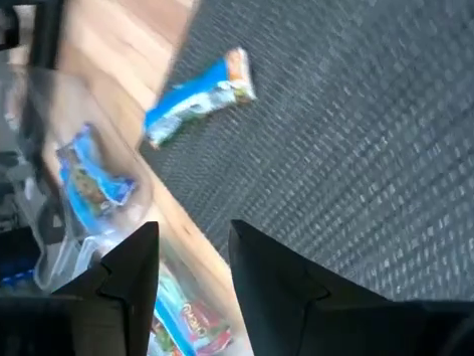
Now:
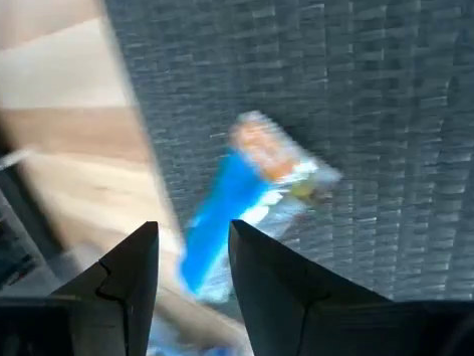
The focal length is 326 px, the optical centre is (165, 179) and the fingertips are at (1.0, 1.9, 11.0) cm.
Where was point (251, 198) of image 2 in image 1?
[217, 83]
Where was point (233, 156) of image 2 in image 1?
[221, 63]
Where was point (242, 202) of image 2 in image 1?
[213, 86]
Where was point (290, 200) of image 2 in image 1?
[231, 95]
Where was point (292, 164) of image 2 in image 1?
[243, 80]
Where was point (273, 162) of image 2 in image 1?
[236, 74]
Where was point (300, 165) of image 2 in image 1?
[244, 79]
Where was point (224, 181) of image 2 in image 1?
[209, 72]
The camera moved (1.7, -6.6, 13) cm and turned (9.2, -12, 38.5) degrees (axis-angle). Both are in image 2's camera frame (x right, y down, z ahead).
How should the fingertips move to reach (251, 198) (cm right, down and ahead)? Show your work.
Match in image 1: (217, 83)
Lens distortion: small
Without the rotation = (217, 83) rotated by (-9.2, 12, -38.5) degrees = (226, 99)
Disparity in y = 99 - 198 = -99 px
Pixels from centre = 99 - 179 = -80 px
Depth = (focal length × move down - pixels from centre × move ahead) / disparity = (326 × (-6.6) - (-80) × 13) / (-99) = (-2151.6 - (-1040)) / (-99) = -1111.6 / (-99) = 11.2 cm
Right of the camera = (x - centre x) × depth / focal length = (251 - 165) × 11.2 / 326 = 3.0 cm
Down from the camera = (y - centre y) × depth / focal length = (198 - 179) × 11.2 / 326 = 0.7 cm
Offset = (right, down, depth) - fingertips = (3.0, 0.7, 11.2) - (1.0, 1.9, 11.0) = (2.0, -1.2, 0.2) cm
If I closed now, would that point be between the fingertips? maybe
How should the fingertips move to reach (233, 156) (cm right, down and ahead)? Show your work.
Match in image 1: (221, 63)
Lens distortion: small
Without the rotation = (221, 63) rotated by (-9.2, 12, -38.5) degrees = (217, 82)
Disparity in y = 82 - 156 = -74 px
Pixels from centre = 82 - 179 = -97 px
Depth = (focal length × move down - pixels from centre × move ahead) / disparity = (326 × (-6.6) - (-97) × 13) / (-74) = (-2151.6 - (-1261)) / (-74) = -890.6 / (-74) = 12.0 cm
Right of the camera = (x - centre x) × depth / focal length = (233 - 165) × 12.0 / 326 = 2.5 cm
Down from the camera = (y - centre y) × depth / focal length = (156 - 179) × 12.0 / 326 = -0.8 cm
Offset = (right, down, depth) - fingertips = (2.5, -0.8, 12.0) - (1.0, 1.9, 11.0) = (1.5, -2.7, 1.0) cm
If I closed now, would that point be between the fingertips? no
